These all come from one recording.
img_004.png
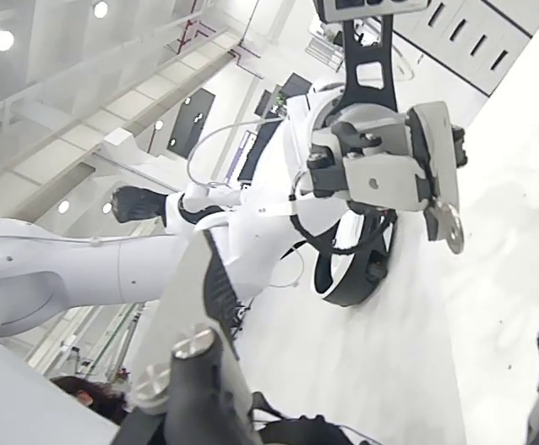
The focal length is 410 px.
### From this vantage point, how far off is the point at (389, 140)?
Approx. 0.19 metres

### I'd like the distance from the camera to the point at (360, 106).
Approx. 0.23 metres

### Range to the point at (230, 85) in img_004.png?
Approx. 6.12 metres

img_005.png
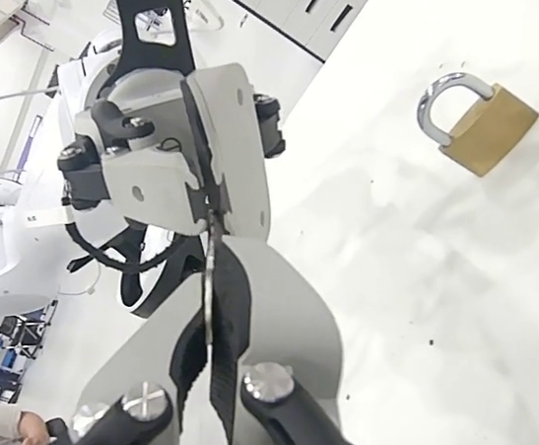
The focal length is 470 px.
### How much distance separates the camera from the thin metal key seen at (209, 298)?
Approx. 0.12 metres

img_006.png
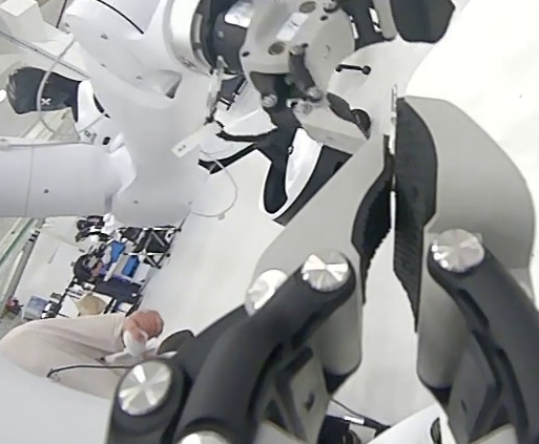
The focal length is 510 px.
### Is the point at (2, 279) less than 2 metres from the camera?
No

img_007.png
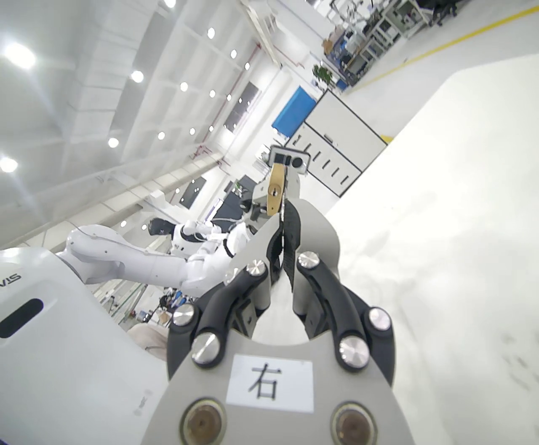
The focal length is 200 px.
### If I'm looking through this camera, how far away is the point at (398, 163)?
Approx. 0.45 metres

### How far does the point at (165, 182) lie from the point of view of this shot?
Approx. 5.33 metres

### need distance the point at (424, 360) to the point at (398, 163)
Approx. 0.39 metres

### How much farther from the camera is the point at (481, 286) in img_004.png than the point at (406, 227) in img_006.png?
0.26 metres

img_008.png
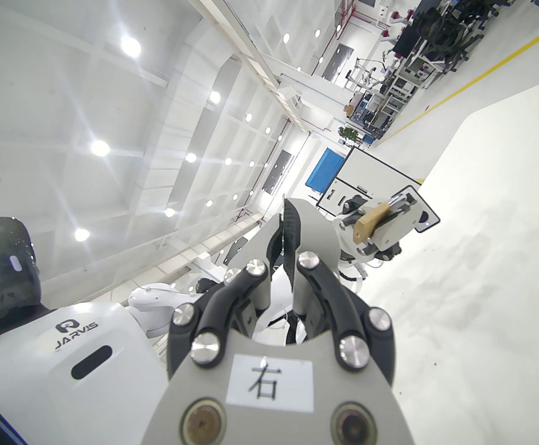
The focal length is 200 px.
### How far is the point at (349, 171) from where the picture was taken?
Approx. 2.19 metres

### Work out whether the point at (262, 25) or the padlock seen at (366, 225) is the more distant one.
The point at (262, 25)

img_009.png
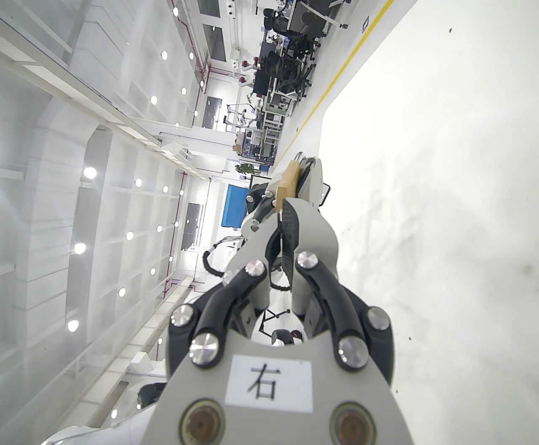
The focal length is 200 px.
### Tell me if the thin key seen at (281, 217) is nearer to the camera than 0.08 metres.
No

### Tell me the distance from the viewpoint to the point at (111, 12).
Approx. 2.84 metres

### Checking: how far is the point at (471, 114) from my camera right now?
Approx. 0.18 metres

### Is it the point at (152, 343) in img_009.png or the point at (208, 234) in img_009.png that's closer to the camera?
The point at (152, 343) in img_009.png

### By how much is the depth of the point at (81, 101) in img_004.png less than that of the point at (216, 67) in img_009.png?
0.99 metres

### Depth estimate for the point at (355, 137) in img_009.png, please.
Approx. 0.40 metres

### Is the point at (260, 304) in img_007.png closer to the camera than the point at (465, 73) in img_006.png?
Yes

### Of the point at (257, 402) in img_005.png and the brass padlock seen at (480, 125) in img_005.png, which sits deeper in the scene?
The brass padlock seen at (480, 125) in img_005.png

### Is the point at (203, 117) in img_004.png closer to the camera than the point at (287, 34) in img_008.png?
No

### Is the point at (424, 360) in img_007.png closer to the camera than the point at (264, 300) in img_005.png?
No

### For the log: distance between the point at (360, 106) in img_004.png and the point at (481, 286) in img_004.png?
Approx. 0.25 metres

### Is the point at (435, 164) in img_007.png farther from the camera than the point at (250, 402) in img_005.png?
Yes

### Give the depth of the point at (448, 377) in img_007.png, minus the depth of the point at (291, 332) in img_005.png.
0.07 metres

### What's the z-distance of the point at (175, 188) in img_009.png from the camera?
Approx. 6.14 metres

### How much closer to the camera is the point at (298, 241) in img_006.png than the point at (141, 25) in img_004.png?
5.47 metres

